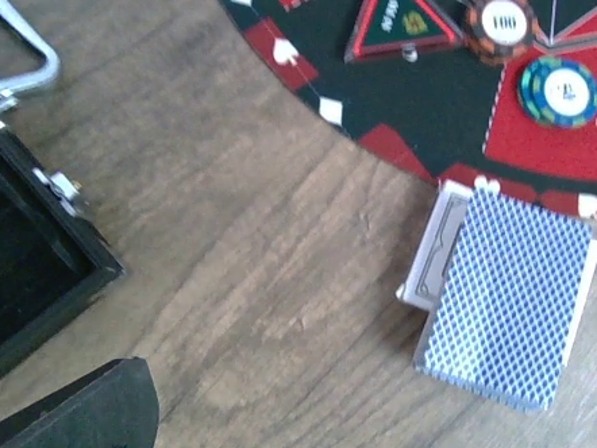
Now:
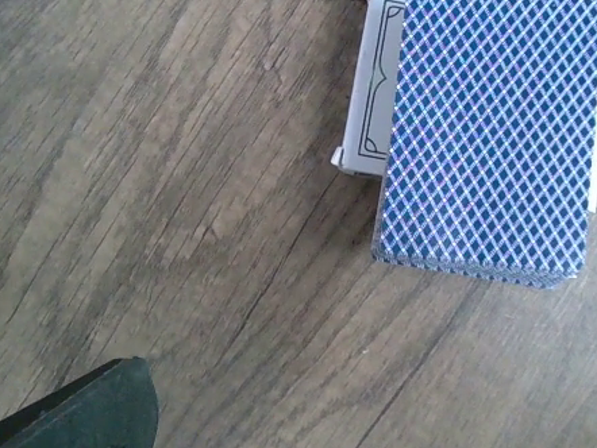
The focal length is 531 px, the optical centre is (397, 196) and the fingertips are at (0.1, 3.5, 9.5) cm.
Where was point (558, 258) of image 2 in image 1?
[537, 392]
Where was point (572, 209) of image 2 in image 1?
[551, 360]
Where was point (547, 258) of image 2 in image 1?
[529, 391]
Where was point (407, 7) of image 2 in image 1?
[467, 208]
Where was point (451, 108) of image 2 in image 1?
[484, 278]
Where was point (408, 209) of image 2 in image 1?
[445, 339]
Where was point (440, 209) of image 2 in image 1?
[465, 343]
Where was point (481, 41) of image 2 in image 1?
[510, 239]
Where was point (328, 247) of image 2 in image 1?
[378, 351]
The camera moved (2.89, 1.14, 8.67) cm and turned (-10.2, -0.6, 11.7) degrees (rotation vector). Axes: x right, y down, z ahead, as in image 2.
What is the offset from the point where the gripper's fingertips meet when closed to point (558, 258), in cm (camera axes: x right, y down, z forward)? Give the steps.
Same point in image 1: (537, 392)
Lens distortion: small
With the camera's turn undone = (537, 392) rotated by (10.2, 0.6, -11.7) degrees = (563, 260)
Disparity in x = 563 − 558 = 5 px, too small to triangulate
Depth ≈ 15.8 cm
Right of the camera = (x − centre x) × depth ÷ focal length = (558 − 397) × 15.8 ÷ 531 = 4.8 cm
Down from the camera = (y − centre y) × depth ÷ focal length = (258 − 196) × 15.8 ÷ 531 = 1.8 cm
Offset = (right, down, depth) − fingertips = (4.8, 1.8, 15.8) − (0.1, 3.5, 9.5) = (4.7, -1.7, 6.3) cm
Between the fingers? no
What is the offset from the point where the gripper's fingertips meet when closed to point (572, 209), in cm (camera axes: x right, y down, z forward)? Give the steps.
Same point in image 1: (551, 360)
Lens distortion: small, but the parallax is too slight for a reliable depth
Depth ≈ 15.9 cm
Right of the camera = (x − centre x) × depth ÷ focal length = (572 − 397) × 15.9 ÷ 531 = 5.2 cm
Down from the camera = (y − centre y) × depth ÷ focal length = (209 − 196) × 15.9 ÷ 531 = 0.4 cm
Offset = (right, down, depth) − fingertips = (5.2, 0.4, 15.9) − (0.1, 3.5, 9.5) = (5.1, -3.1, 6.4) cm
Between the fingers? no
